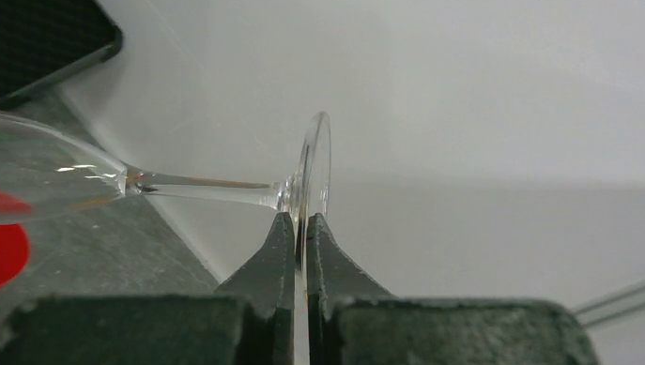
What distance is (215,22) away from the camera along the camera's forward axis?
62.4cm

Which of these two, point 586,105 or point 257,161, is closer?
point 586,105

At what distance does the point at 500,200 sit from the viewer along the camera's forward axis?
632 millimetres

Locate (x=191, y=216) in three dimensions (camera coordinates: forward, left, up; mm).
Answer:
(756, 247, -63)

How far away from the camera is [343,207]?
692mm

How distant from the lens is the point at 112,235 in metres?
0.630

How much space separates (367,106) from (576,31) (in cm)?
28.9

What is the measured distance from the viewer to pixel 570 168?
1.950 ft

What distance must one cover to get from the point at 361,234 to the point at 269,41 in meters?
0.350

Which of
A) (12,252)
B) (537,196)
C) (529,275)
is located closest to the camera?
(12,252)

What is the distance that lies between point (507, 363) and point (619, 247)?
2.393 ft

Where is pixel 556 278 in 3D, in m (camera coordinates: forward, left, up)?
(0.656, -0.369, -0.151)

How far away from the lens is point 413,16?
0.567 m

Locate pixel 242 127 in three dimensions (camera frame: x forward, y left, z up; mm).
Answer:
(677, 135, 94)

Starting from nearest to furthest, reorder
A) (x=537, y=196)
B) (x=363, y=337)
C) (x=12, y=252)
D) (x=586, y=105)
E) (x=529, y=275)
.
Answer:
1. (x=363, y=337)
2. (x=12, y=252)
3. (x=586, y=105)
4. (x=537, y=196)
5. (x=529, y=275)

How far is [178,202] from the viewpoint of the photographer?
75.0cm

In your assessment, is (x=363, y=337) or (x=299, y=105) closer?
(x=363, y=337)

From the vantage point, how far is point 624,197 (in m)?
0.592

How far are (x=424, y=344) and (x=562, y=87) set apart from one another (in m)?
0.632

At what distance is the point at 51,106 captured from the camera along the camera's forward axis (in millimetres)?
663

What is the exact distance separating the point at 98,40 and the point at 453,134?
1.811 ft

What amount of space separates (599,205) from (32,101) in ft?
2.927
